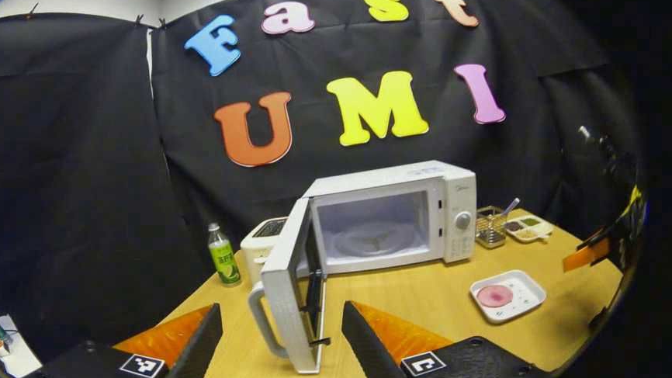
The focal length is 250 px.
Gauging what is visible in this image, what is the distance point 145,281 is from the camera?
637 mm

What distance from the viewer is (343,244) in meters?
0.674

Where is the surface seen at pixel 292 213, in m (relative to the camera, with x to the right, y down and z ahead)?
(-0.076, 0.049, 0.432)

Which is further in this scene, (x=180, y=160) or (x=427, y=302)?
(x=180, y=160)

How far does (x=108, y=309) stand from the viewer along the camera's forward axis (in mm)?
474

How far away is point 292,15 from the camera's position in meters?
0.798

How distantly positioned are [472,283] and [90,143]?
3.817 ft

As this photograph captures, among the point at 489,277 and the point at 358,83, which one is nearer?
the point at 489,277

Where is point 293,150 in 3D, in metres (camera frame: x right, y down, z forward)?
(-0.148, -0.155, 0.869)

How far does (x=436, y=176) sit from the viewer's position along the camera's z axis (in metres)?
0.517

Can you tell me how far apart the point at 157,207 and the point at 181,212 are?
0.108 meters

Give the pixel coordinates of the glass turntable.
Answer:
(375,237)

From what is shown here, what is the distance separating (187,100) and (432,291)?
106.4 cm

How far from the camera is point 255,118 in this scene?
2.777 ft

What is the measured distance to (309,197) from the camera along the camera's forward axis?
0.526m

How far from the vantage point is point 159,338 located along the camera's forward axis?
0.239ft

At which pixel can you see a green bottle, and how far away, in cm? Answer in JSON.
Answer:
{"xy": [222, 254], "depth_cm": 55.4}

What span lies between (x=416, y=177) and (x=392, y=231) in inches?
8.20

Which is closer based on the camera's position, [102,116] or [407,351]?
[407,351]
